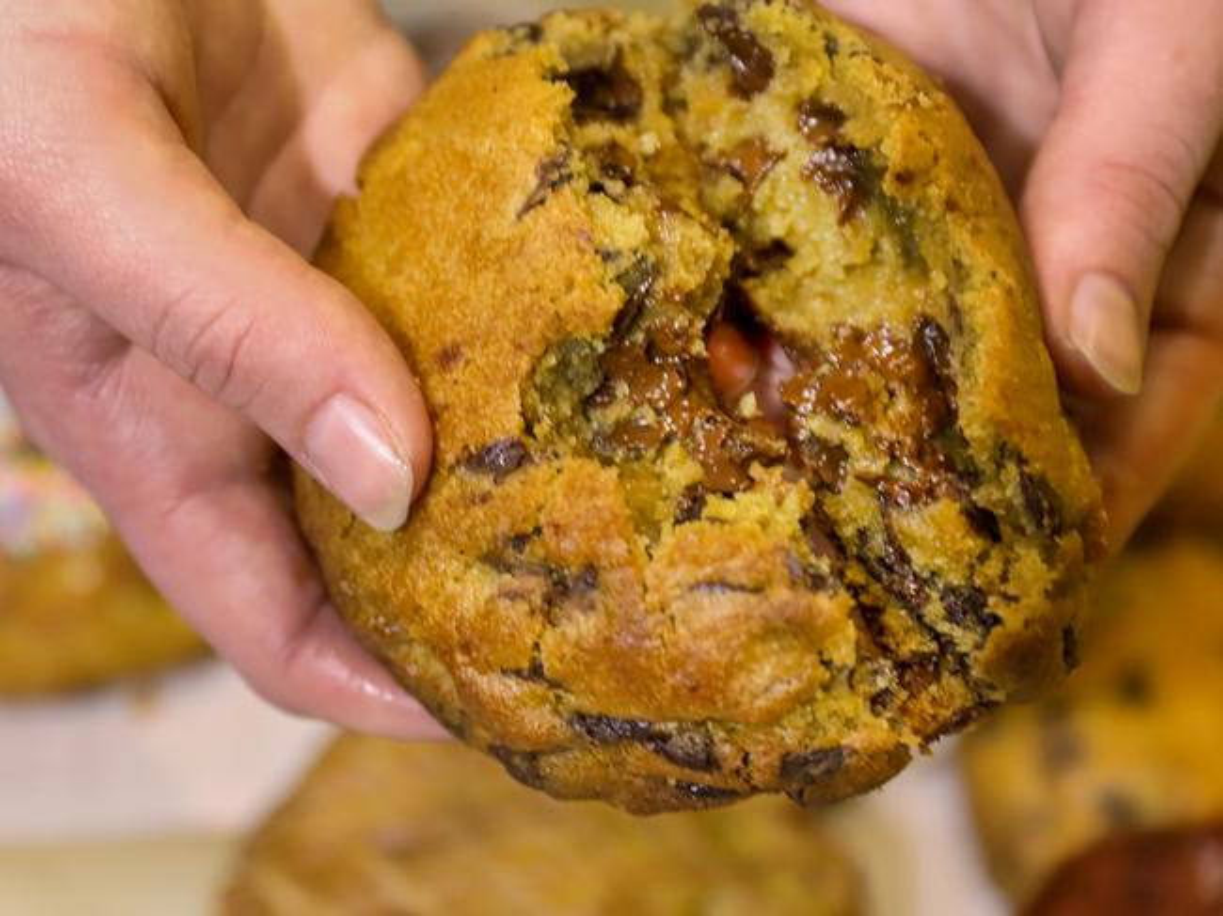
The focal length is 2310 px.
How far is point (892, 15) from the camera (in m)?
0.31
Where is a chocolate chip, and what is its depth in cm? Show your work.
Position in the image: (651, 738)
Edges: (571, 719), (715, 755)
Span in the image = √((715 − 571)² + (755 − 719)²) = 148 px
Physical span ≈ 1.6 cm
Depth = focal length × physical span ÷ span in the image = 2310 × 1.6 ÷ 148 = 25.0 cm
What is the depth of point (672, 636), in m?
0.24
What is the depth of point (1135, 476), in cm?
30.0
